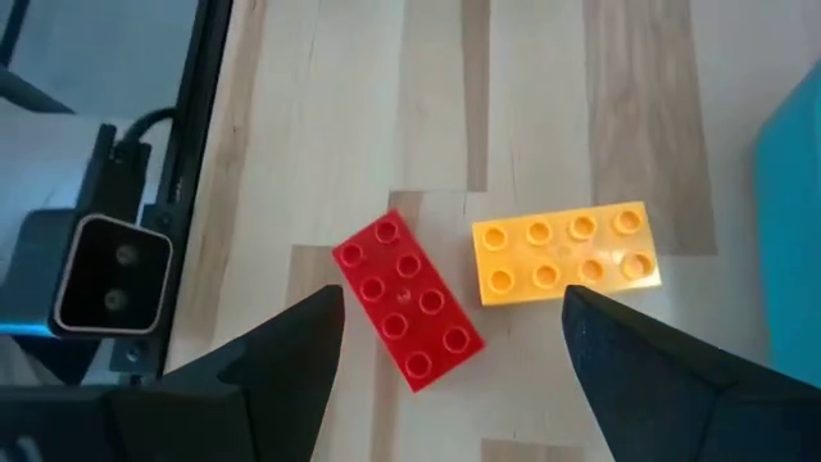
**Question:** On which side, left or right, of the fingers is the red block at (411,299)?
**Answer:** Left

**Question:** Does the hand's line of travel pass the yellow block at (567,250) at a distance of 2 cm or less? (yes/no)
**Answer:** No

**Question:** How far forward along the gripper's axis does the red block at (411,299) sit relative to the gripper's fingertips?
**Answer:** 3.5 cm

